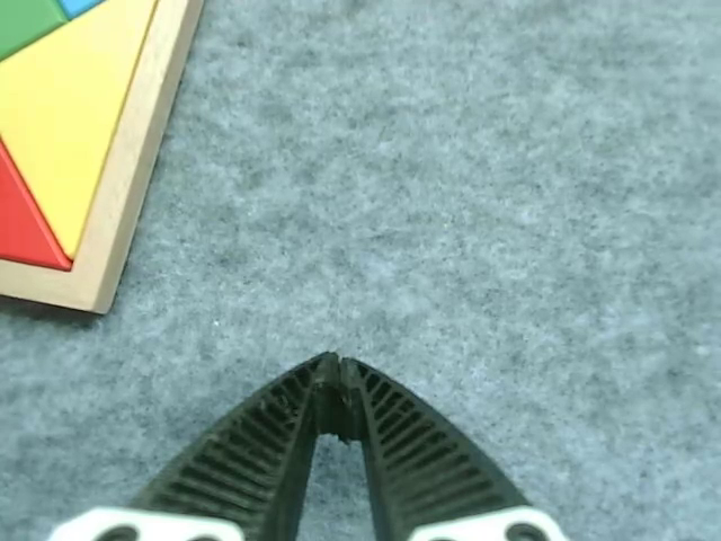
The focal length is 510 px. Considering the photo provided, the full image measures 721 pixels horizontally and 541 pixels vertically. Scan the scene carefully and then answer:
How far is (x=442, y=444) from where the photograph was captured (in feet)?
0.304

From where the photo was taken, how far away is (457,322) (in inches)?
5.59

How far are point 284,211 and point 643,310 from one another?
0.347ft

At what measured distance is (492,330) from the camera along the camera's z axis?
0.141m

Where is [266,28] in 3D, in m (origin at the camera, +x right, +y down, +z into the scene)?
(-0.035, -0.078, 0.165)

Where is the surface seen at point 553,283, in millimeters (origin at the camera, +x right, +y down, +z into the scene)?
(51, 4, 143)

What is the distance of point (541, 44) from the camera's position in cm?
15.9

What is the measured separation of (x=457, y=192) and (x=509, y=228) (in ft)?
0.060

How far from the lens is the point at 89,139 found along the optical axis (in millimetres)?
148

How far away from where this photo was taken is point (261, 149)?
0.156m

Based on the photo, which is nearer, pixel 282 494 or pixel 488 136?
pixel 282 494

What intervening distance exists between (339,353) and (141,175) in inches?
3.09

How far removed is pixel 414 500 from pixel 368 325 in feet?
0.215

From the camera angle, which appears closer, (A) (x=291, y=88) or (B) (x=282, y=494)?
(B) (x=282, y=494)

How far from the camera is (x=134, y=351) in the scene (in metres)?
0.143

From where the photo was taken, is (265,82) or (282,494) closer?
(282,494)

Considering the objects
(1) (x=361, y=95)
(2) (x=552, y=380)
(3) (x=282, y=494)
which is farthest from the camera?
(1) (x=361, y=95)

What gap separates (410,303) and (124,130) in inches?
3.84

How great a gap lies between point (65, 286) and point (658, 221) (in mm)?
167

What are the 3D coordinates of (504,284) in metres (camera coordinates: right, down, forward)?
(0.037, 0.004, 0.144)

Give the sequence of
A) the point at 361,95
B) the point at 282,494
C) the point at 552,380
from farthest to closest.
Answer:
the point at 361,95, the point at 552,380, the point at 282,494

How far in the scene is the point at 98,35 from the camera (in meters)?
0.155

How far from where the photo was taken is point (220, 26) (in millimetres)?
166
